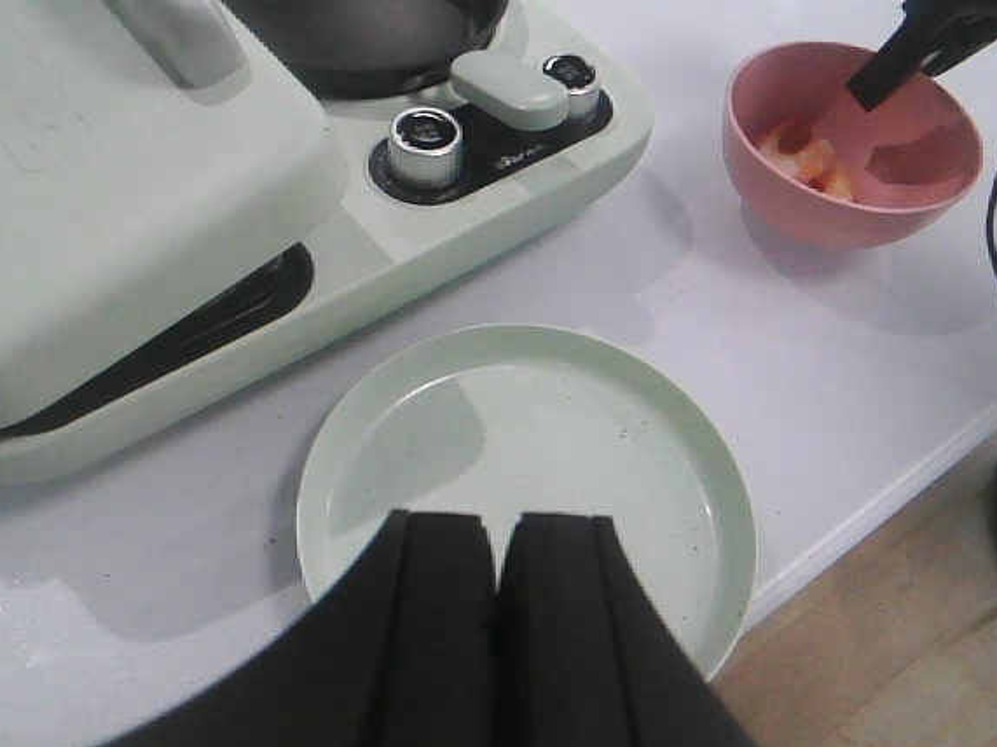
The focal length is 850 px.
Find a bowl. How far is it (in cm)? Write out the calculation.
Pixel: (910, 156)
Opposite edges: (723, 144), (980, 144)
Size in pixels = 980 - 723 = 257 px
Real size ~ 13.4 cm
Distance = focal length * real size / size in pixels = 850 * 13.4 / 257 = 44.3 cm
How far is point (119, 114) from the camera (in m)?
0.303
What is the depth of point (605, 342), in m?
0.394
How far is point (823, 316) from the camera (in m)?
0.449
